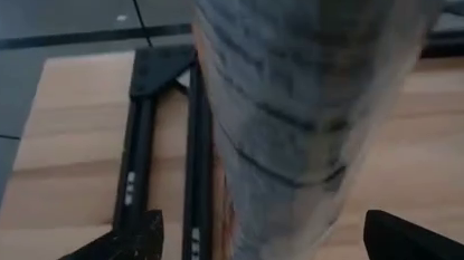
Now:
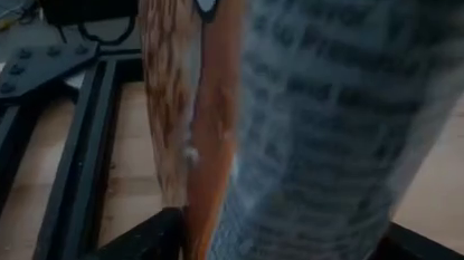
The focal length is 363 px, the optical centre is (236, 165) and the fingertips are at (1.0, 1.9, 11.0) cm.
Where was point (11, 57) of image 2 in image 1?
[137, 57]
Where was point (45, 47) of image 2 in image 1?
[158, 49]
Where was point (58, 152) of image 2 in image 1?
[182, 136]
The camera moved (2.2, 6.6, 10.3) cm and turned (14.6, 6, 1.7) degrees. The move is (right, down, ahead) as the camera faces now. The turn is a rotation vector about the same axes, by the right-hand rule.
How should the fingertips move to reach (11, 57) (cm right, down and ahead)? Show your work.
Same point in image 1: (137, 57)
Lens distortion: small
With the camera's turn undone = (137, 57) rotated by (-14.6, -6, -1.7) degrees = (98, 154)
Parallax in y = 154 - 57 = 97 px
Pixels from centre = 154 - 165 = -11 px
Depth = (focal length · move down - pixels from centre · move ahead) / parallax = (363 · 6.6 - (-11) · 10.3) / 97 = (2395.8 - (-113.3)) / 97 = 2509.1 / 97 = 25.9 cm
Right of the camera ≈ -16.2 cm
Down from the camera ≈ -7.8 cm
From the fingertips = (right, down, depth) - fingertips = (-16.2, -7.8, 25.9) - (1.0, 1.9, 11.0) = (-17.2, -9.7, 14.9) cm
Would the fingertips close on that exact spot? no
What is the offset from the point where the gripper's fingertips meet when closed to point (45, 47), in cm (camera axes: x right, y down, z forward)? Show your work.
Same point in image 1: (158, 49)
Lens distortion: small
With the camera's turn undone = (158, 49) rotated by (-14.6, -6, -1.7) degrees = (120, 146)
Parallax in y = 146 - 47 = 99 px
Pixels from centre = 146 - 165 = -19 px
Depth = (focal length · move down - pixels from centre · move ahead) / parallax = (363 · 6.6 - (-19) · 10.3) / 99 = (2395.8 - (-195.7)) / 99 = 2591.5 / 99 = 26.2 cm
Right of the camera ≈ -13.9 cm
Down from the camera ≈ -8.6 cm
From the fingertips = (right, down, depth) - fingertips = (-13.9, -8.6, 26.2) - (1.0, 1.9, 11.0) = (-14.9, -10.5, 15.2) cm
Would the fingertips close on that exact spot? no
